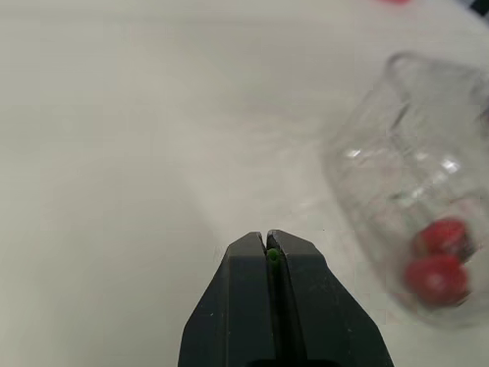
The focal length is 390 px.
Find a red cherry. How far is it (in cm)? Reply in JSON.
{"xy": [437, 278], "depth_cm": 20.5}
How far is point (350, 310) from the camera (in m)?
0.066
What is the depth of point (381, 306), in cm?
20.1
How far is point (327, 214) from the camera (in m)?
0.230
